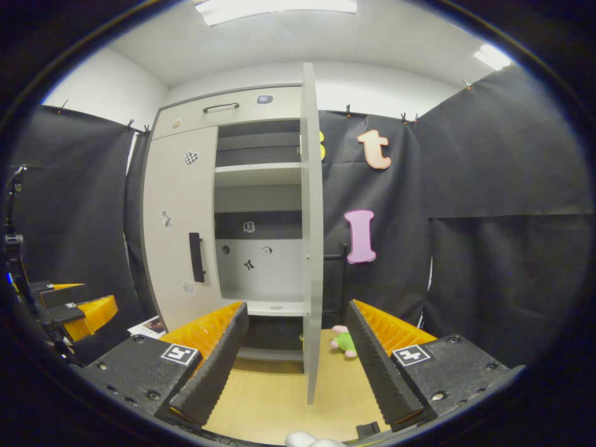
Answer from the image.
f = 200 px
Is the distance from the camera to point 331,152 greater than the distance to the booklet near 149,326? True or false?
True
How far does point 320,292 sit from the booklet near 149,326, in millimeters?
878 millimeters
More than 260 millimeters between the camera and point 379,320? True or false?
False
Find out if point 320,292 is farther than 420 millimeters from the camera
True or false?
False
Which has more distance from the camera: point 255,128 or point 436,157?
Point 436,157
Does point 354,261 lie beyond 2000 millimeters of the camera? True or false?
False
From where this photo was taken, how far away is point 361,182, in millimeters?
1044 millimeters
Estimate, in the real 3D scene, the distance from point 354,261 to point 436,157. (in millimeters)
846 millimeters
